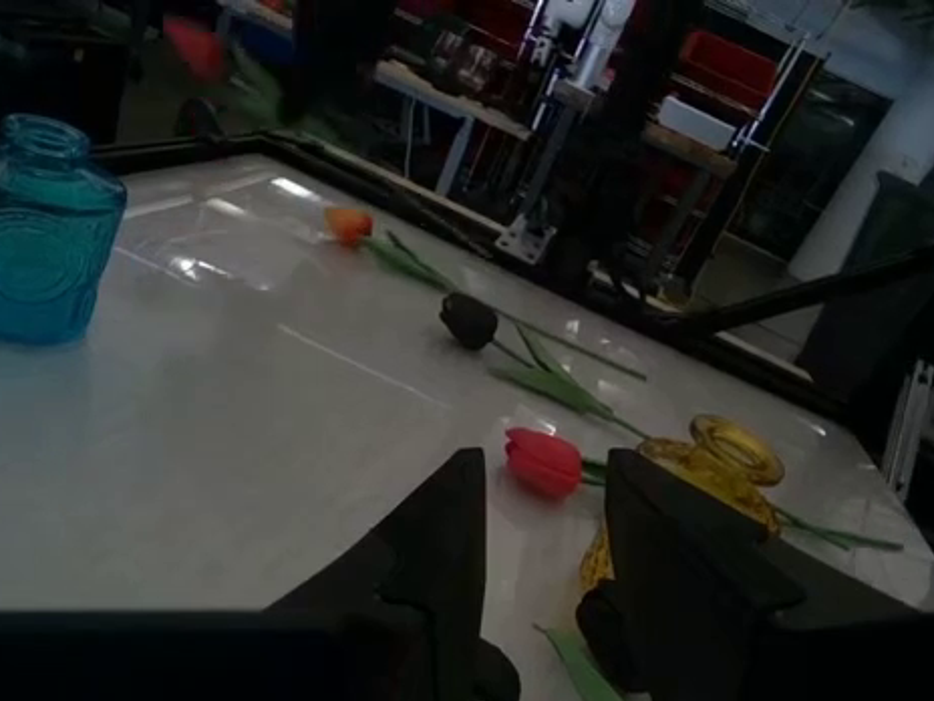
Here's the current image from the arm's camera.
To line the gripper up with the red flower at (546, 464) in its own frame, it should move 0.021 m to the right and 0.121 m down.
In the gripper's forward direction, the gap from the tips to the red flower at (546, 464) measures 0.231 m.
